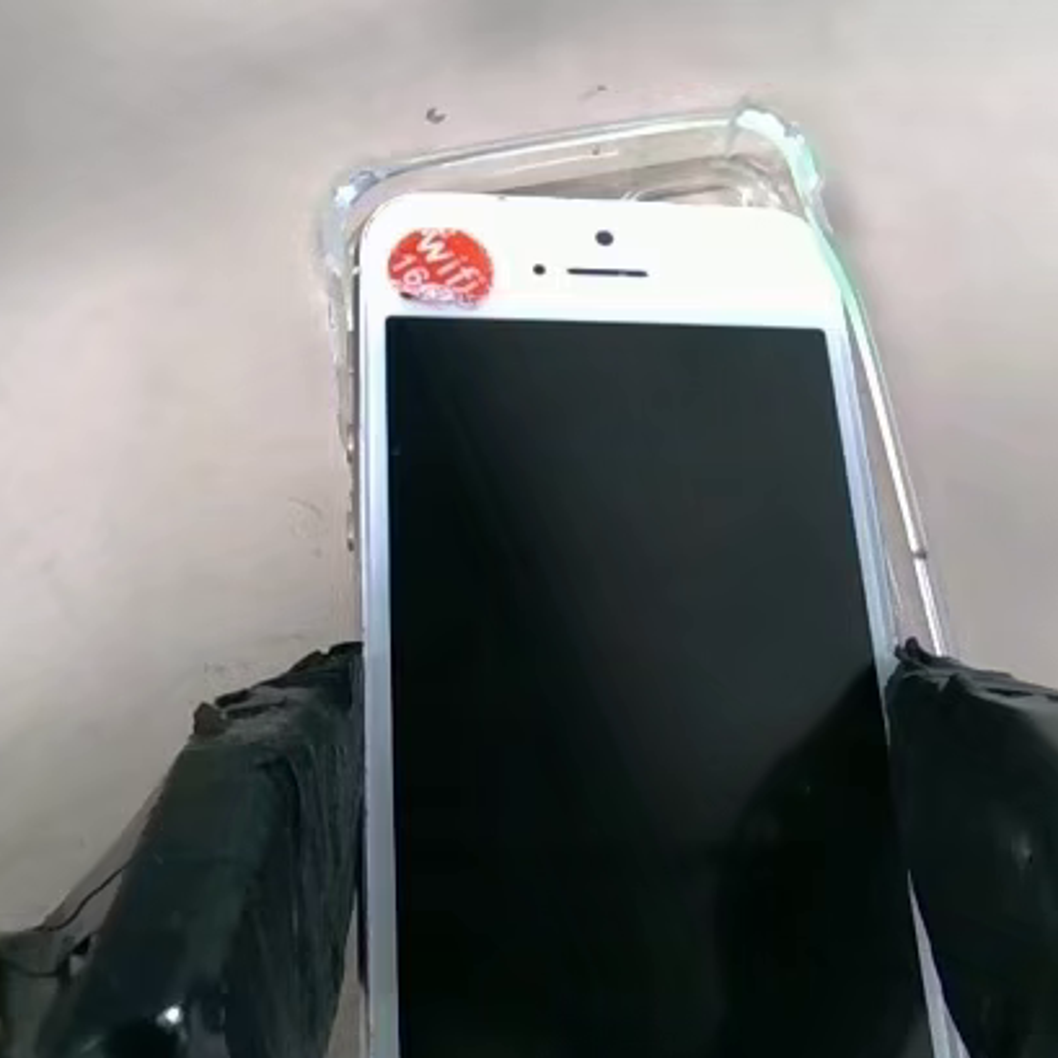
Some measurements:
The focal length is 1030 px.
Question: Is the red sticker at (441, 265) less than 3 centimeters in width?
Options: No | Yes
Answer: Yes

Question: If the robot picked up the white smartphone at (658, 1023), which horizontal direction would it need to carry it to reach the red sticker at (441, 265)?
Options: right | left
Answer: left

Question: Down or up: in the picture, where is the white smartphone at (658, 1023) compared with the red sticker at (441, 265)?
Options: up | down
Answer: down

